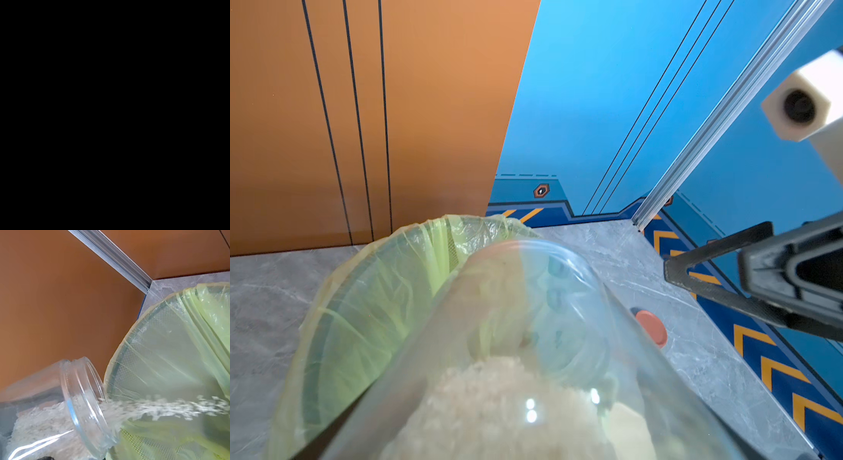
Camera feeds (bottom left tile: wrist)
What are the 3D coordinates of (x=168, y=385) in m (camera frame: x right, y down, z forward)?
(0.089, 0.062, 0.341)

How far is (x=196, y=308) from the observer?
0.26 metres

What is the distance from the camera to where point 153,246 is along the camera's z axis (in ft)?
2.04

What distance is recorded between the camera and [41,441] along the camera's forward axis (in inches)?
6.11

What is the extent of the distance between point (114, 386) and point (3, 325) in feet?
1.30

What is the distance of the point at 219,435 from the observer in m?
0.38

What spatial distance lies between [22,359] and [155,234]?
475mm

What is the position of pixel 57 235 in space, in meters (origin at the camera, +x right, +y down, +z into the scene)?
(-0.154, -0.279, 0.627)

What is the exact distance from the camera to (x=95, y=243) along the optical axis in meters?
0.68

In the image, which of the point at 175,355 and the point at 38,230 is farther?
the point at 38,230

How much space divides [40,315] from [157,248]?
378 millimetres

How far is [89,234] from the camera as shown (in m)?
0.66

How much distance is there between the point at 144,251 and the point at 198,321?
1.490ft

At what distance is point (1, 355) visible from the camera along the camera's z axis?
0.58 m

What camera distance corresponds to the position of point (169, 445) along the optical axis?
0.32m

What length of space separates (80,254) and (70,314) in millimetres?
169

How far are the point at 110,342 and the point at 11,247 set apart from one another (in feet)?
1.24

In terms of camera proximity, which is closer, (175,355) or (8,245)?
(175,355)

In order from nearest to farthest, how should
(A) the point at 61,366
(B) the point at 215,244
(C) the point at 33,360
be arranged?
(A) the point at 61,366
(B) the point at 215,244
(C) the point at 33,360

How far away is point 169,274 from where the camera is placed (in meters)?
0.72

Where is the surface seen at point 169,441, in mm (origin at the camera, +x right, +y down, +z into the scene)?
(87, 144, 326)

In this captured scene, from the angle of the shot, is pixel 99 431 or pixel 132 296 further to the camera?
pixel 132 296

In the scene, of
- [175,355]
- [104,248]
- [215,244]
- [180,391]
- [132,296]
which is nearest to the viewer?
[175,355]
